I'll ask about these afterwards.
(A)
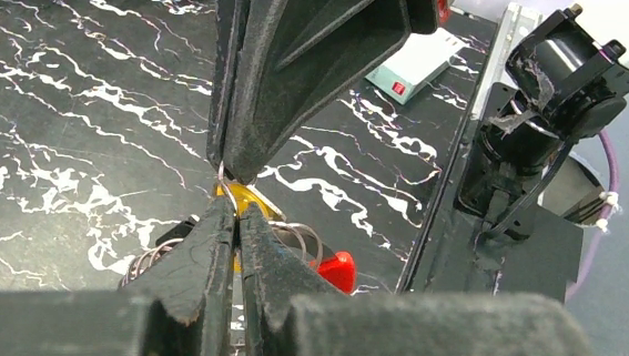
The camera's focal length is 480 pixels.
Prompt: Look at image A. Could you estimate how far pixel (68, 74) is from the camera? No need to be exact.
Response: about 432 millimeters

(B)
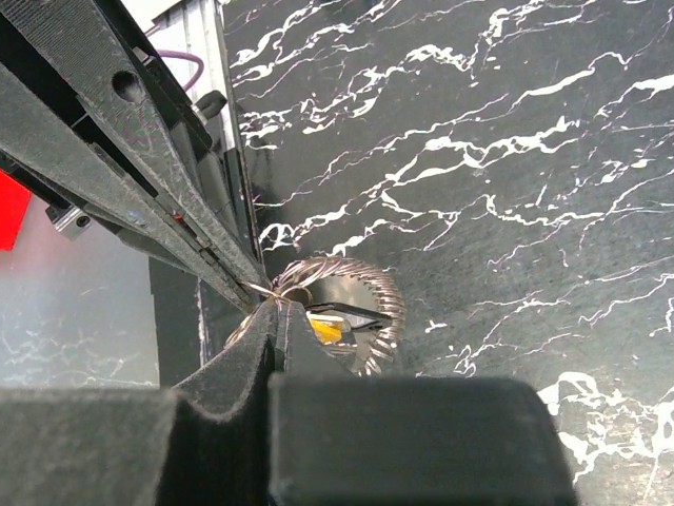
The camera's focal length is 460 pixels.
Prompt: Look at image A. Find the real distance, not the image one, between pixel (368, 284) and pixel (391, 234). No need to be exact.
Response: about 54 millimeters

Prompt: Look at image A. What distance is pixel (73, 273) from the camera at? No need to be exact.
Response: about 329 millimeters

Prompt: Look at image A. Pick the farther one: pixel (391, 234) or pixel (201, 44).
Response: pixel (201, 44)

